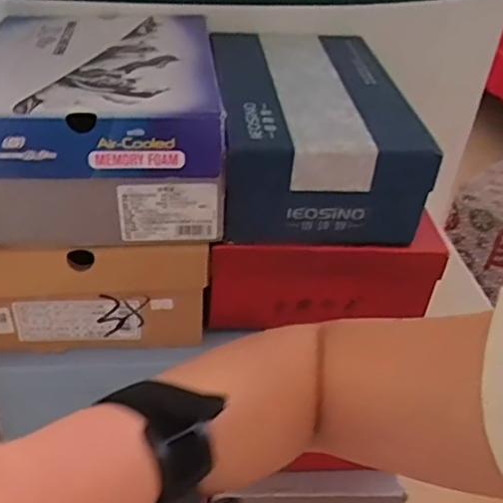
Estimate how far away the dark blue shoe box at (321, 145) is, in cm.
61.1
